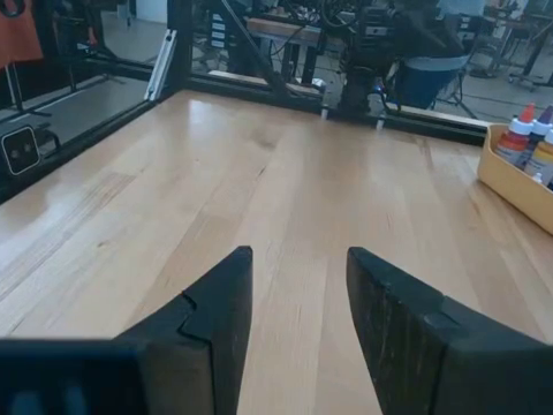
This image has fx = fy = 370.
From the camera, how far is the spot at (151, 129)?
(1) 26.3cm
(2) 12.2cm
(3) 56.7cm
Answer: 3
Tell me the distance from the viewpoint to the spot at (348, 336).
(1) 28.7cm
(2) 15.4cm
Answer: 1
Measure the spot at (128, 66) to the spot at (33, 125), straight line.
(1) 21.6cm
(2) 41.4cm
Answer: 2
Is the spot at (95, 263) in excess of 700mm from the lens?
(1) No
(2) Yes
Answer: 1
